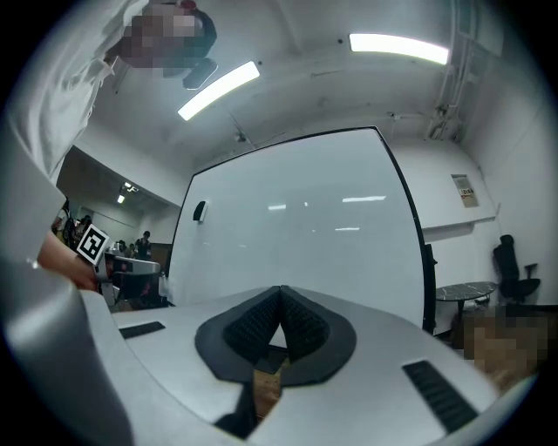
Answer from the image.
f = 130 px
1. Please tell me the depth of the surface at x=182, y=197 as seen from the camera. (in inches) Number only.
99.2
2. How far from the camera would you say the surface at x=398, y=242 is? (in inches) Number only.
12.9
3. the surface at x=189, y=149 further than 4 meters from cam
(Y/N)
N.
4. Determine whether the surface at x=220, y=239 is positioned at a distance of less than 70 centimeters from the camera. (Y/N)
Y.
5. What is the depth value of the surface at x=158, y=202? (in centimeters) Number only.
294.2
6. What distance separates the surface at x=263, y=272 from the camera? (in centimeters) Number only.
45.1
